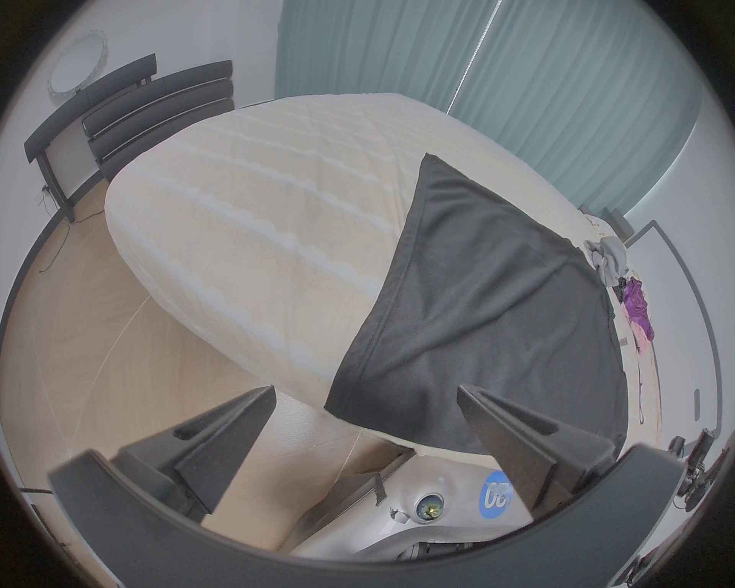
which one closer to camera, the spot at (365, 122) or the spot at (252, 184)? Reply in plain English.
When the spot at (365, 122) and the spot at (252, 184) are compared by distance to the camera, the closer is the spot at (252, 184).

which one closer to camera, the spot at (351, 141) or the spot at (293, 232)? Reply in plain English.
When the spot at (351, 141) and the spot at (293, 232) are compared by distance to the camera, the closer is the spot at (293, 232).

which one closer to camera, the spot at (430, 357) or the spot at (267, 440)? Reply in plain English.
When the spot at (430, 357) and the spot at (267, 440) are compared by distance to the camera, the closer is the spot at (430, 357).

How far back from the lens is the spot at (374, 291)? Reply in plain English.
In this image, the depth of the spot at (374, 291) is roughly 166 millimetres.

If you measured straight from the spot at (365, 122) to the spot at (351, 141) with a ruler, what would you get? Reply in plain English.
The spot at (365, 122) and the spot at (351, 141) are 156 millimetres apart.

